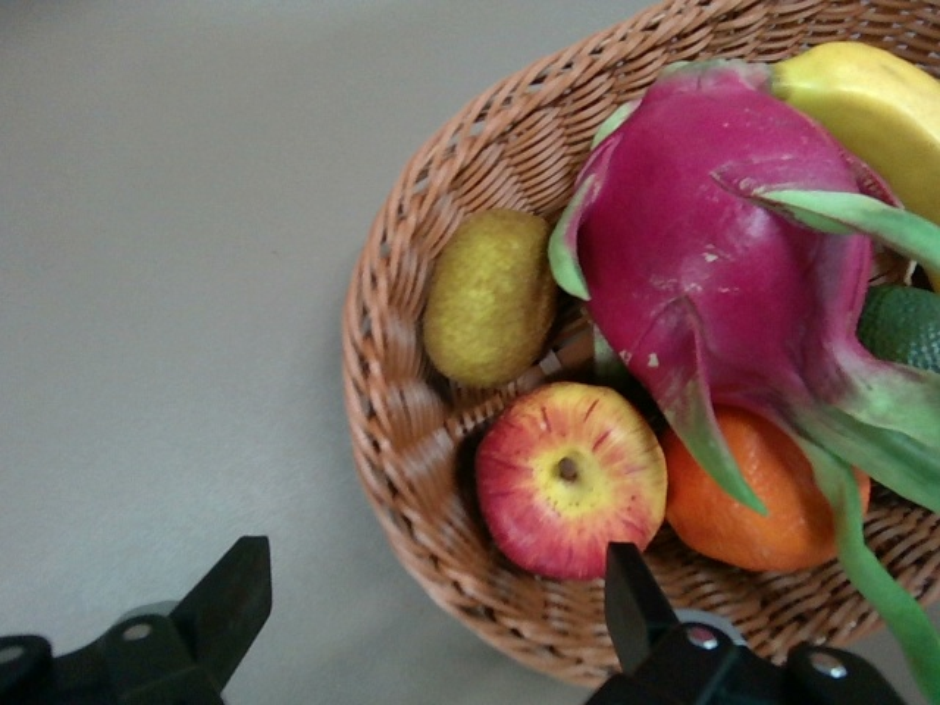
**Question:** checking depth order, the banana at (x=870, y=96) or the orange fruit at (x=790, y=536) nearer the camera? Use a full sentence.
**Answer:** In the comparison between the banana at (x=870, y=96) and the orange fruit at (x=790, y=536), the closer to the camera is the orange fruit.

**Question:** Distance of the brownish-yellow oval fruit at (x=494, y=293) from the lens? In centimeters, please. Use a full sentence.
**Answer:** The brownish-yellow oval fruit at (x=494, y=293) has a depth from the camera of 20.0 centimeters.

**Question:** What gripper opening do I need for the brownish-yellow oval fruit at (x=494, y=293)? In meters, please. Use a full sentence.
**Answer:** The breadth of the brownish-yellow oval fruit at (x=494, y=293) is about 0.047 meters.

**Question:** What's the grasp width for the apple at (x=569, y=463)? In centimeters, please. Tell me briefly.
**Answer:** The apple at (x=569, y=463) has a width of 6.5 centimeters.

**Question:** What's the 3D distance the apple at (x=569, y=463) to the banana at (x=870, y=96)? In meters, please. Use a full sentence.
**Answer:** The 3D distance between the apple at (x=569, y=463) and the banana at (x=870, y=96) comes to 0.188 meters.

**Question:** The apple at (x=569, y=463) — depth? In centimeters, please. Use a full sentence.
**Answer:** Measured from the camera, the apple at (x=569, y=463) is 19.6 centimeters away.

